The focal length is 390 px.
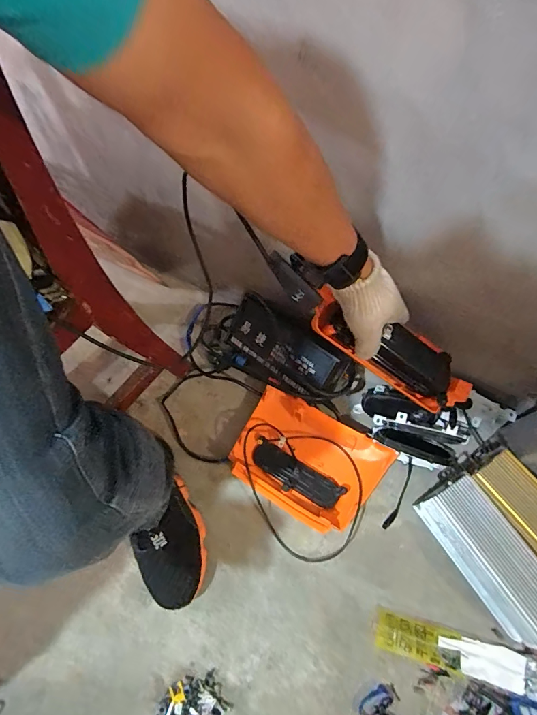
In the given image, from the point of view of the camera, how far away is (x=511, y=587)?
0.467m

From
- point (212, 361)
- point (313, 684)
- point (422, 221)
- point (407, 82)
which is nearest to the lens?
point (407, 82)

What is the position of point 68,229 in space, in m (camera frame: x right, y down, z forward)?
(-0.198, -0.125, 0.413)

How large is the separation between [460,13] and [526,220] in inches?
7.31

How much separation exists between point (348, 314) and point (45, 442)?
0.335 metres

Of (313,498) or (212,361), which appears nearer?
(313,498)

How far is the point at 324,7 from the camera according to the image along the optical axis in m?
0.345

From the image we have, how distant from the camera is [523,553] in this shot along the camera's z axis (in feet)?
1.585

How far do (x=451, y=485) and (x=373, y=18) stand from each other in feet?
1.690

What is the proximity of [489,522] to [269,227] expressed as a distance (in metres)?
0.480

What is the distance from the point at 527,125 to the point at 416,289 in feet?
0.763

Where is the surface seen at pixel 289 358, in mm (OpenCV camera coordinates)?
(38, 5, 655)

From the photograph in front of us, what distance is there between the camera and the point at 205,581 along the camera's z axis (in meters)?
0.572

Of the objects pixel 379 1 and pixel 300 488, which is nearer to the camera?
pixel 379 1

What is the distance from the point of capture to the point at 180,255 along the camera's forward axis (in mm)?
779

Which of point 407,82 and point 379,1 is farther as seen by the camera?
point 407,82

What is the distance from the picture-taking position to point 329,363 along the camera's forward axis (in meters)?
0.623

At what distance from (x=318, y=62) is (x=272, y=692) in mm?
753

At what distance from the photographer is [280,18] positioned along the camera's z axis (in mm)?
371

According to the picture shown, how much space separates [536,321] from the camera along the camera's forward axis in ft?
1.603

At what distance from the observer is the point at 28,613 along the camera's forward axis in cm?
58.4

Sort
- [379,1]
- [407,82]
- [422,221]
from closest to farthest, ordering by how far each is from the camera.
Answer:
[379,1] → [407,82] → [422,221]

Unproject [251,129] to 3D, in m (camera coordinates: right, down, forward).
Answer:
(-0.009, -0.140, 0.258)
